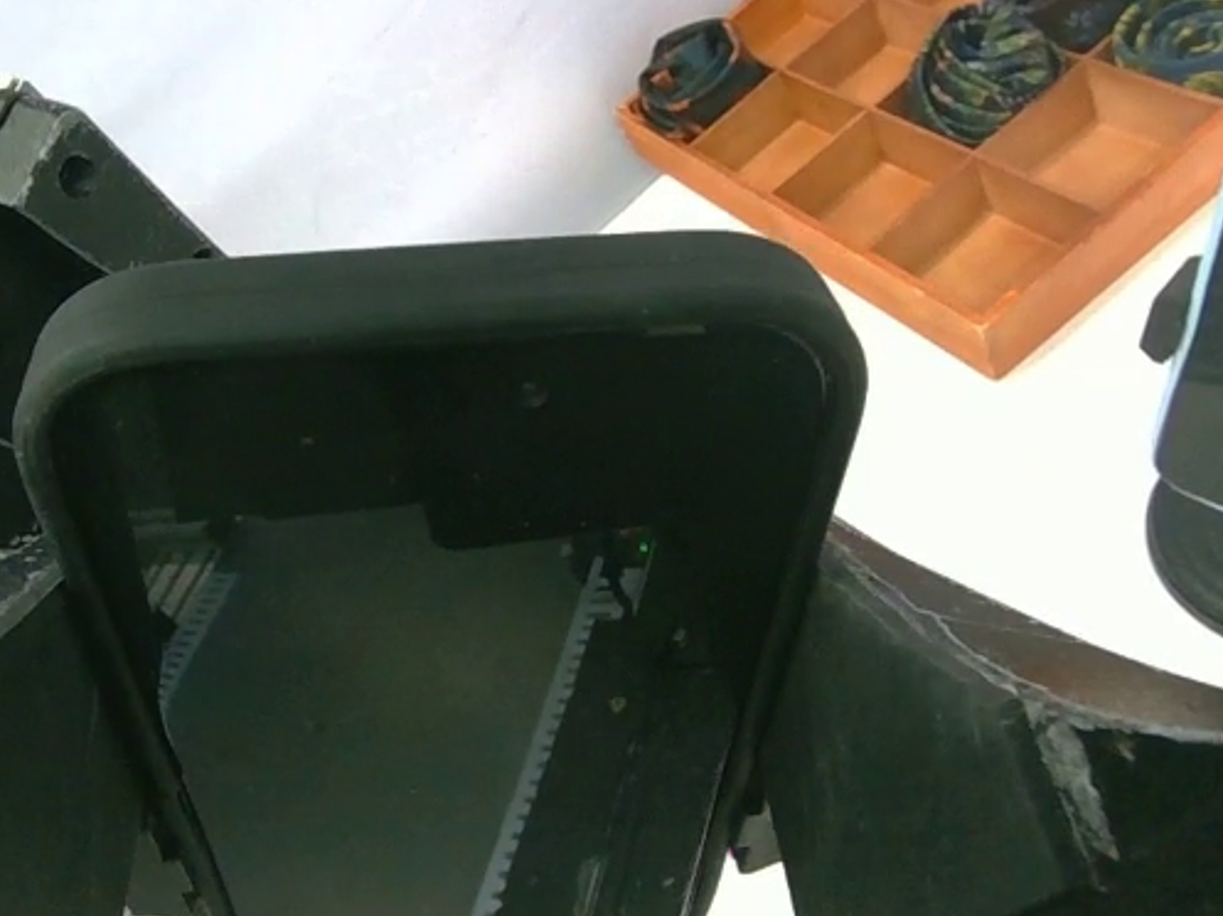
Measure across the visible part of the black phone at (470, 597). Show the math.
Actual span ≈ 7.2 cm
Edge pixels: (84, 597), (803, 597)
Span in the image = 803 − 84 = 719 px
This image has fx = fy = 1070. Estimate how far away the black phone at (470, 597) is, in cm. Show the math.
Depth = focal length × actual span / span in the image = 1070 × 7.2 / 719 = 10.7 cm
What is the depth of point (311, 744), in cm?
11.8
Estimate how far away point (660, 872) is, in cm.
13.3
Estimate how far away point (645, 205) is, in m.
0.780
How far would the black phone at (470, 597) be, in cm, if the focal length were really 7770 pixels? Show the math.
Depth = focal length × actual span / span in the image = 7770 × 7.2 / 719 = 77.8 cm
